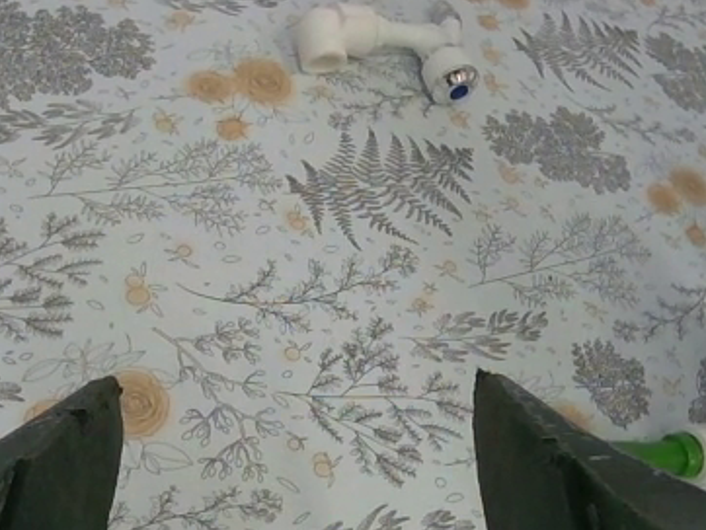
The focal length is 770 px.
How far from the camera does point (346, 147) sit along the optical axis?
1.780 feet

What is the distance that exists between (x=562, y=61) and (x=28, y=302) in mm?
500

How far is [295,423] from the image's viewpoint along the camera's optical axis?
1.366ft

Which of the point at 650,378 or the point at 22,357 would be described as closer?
the point at 22,357

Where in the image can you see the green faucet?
(660, 454)

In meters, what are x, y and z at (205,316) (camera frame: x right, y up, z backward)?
(-0.085, -0.030, -0.433)

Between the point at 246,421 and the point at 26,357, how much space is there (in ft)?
0.393

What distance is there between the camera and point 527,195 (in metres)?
0.579

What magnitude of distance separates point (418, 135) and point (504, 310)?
0.494ft

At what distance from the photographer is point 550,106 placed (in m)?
0.649

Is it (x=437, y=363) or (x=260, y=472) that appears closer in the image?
(x=260, y=472)

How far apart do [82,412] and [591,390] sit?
43.2cm

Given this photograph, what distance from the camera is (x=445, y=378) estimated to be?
1.528ft

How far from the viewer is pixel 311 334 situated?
0.451 m

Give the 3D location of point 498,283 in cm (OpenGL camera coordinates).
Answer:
(9.7, -1.3, -52.2)

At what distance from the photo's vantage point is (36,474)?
98mm

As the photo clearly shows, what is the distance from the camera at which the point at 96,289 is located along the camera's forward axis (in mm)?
418

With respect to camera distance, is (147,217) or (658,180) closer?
(147,217)
